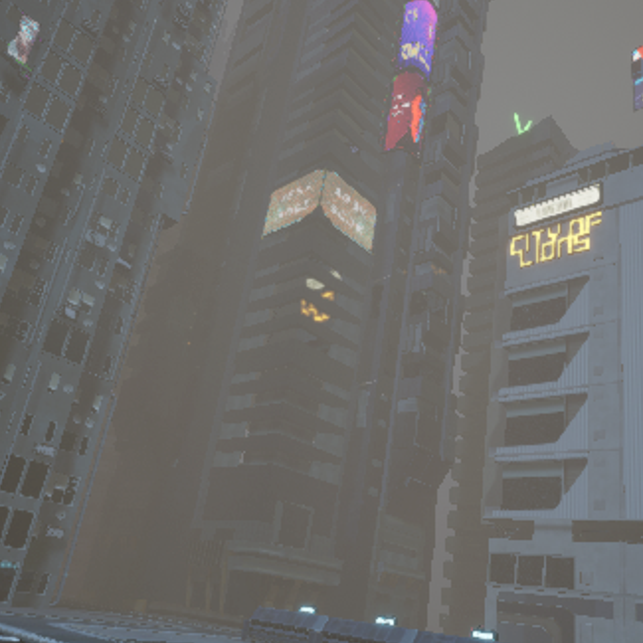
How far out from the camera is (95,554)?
62.5 metres

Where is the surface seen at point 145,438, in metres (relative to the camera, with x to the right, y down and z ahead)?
(-16.59, 11.31, 60.81)

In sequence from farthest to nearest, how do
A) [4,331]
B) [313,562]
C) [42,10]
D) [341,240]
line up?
[341,240]
[313,562]
[42,10]
[4,331]

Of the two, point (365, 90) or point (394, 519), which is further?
point (365, 90)

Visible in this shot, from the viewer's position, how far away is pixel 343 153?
2759 inches

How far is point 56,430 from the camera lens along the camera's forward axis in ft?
135

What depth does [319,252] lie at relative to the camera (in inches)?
2528

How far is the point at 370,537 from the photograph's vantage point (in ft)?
188

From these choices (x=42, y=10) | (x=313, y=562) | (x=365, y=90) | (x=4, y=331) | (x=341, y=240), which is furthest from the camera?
(x=365, y=90)

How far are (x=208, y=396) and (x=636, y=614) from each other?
41604 mm

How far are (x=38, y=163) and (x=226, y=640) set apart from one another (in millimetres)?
32669

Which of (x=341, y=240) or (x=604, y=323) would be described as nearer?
(x=604, y=323)

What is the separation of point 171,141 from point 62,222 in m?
12.7

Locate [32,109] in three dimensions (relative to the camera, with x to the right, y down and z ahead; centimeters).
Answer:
(-1911, -1391, 4499)

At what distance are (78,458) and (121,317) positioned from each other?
10.6 meters

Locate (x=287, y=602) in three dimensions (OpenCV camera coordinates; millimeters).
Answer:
(-2769, 23861, 52119)

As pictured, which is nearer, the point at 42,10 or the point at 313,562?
the point at 42,10

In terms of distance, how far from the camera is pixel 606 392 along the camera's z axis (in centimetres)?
5356

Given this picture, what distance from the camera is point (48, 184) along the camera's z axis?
46.1m

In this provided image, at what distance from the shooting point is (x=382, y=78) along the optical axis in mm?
78780

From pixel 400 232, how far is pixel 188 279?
23336mm

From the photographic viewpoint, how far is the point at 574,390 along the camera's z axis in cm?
5573

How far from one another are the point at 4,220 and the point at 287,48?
50447 mm
